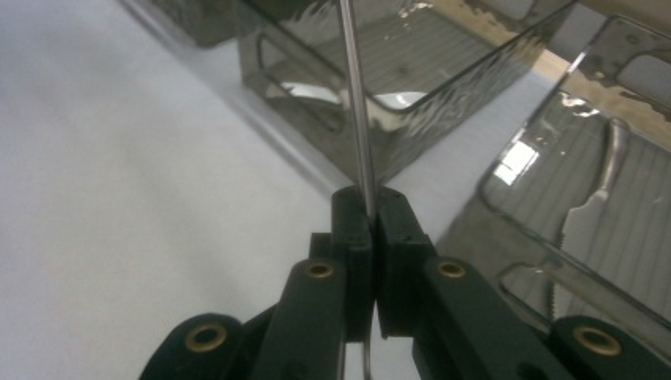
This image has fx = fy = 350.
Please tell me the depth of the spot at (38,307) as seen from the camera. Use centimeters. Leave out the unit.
17.2
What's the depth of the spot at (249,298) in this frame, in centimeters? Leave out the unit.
18.8
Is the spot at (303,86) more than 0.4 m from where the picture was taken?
no
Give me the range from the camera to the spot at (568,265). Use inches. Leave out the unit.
5.6
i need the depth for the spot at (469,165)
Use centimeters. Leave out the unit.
26.6
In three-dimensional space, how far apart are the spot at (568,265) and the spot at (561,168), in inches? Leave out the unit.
6.6
